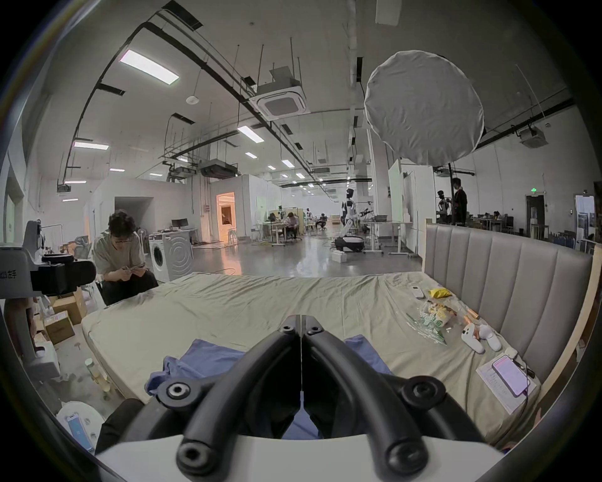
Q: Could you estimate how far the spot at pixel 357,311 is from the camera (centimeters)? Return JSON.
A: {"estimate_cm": 72.9}
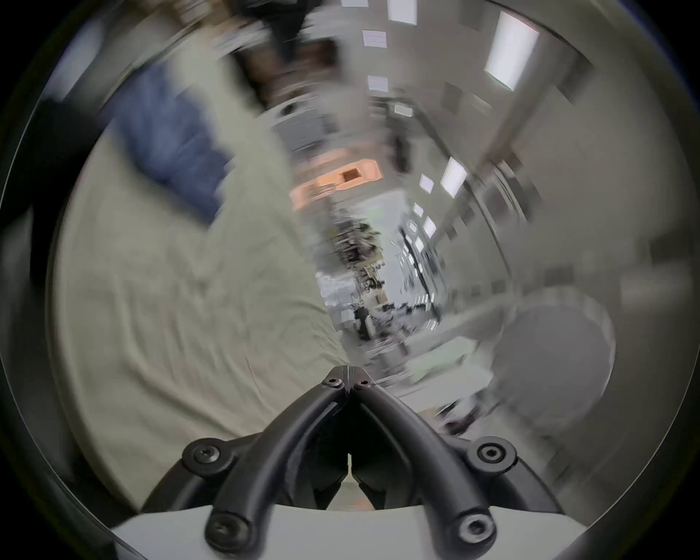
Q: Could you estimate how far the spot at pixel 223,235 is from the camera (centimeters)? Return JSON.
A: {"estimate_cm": 47.1}
